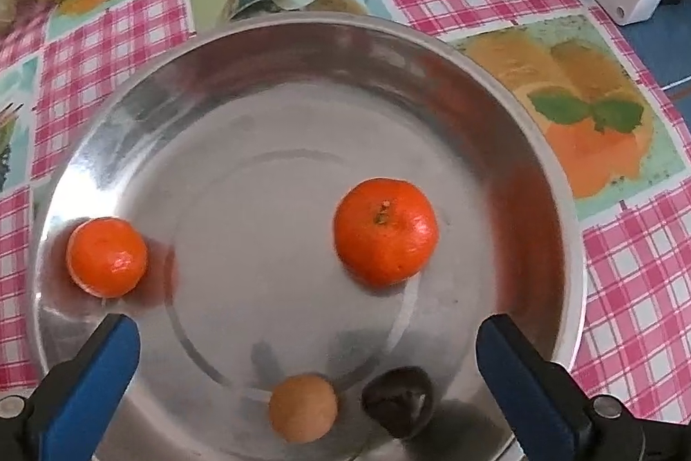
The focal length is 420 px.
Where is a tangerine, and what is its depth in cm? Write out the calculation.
Pixel: (385, 224)
Opposite edges: (342, 262), (426, 199)
Span in the image = sqrt((426 - 342)**2 + (262 - 199)**2) = 105 px
True span ~ 3.9 cm
Distance = focal length * true span / span in the image = 420 * 3.9 / 105 = 15.6 cm
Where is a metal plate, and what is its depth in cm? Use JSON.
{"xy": [231, 146], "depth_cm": 21.0}
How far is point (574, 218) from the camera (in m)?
0.14
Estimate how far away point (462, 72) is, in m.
0.17
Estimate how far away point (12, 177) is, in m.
0.24
